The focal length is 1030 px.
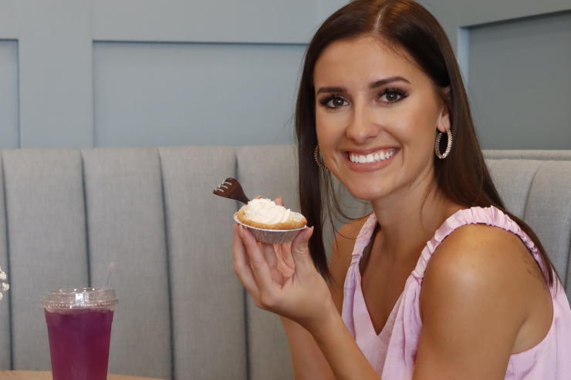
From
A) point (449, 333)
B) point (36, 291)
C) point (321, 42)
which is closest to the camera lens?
point (449, 333)

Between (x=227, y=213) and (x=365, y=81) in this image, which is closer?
(x=365, y=81)

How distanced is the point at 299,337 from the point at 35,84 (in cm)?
119

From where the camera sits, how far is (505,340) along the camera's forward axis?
3.92 ft

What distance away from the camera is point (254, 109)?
8.52ft

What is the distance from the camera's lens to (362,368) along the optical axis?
119 cm

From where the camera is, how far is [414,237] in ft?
4.66

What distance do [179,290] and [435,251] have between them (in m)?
0.99

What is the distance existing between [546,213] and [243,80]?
1.11 meters

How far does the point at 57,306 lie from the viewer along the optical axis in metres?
1.32

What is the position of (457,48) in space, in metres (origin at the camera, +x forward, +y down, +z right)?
(2.24, -0.30, 0.37)

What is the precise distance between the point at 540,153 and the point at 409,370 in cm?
71

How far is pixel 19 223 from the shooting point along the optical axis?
208cm

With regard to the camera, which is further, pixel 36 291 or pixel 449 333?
pixel 36 291

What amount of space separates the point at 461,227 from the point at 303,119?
359 mm

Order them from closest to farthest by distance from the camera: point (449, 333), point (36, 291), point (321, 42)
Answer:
1. point (449, 333)
2. point (321, 42)
3. point (36, 291)

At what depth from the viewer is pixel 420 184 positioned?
1388mm

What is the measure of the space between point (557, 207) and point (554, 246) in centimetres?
6

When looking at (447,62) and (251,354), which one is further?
(251,354)

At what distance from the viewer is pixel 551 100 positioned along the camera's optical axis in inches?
79.2

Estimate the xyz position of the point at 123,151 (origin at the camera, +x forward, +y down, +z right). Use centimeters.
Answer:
(220, -8, -35)

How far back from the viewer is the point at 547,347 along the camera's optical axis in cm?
126

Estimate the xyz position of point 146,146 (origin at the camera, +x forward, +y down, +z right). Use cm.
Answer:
(249, -11, -33)
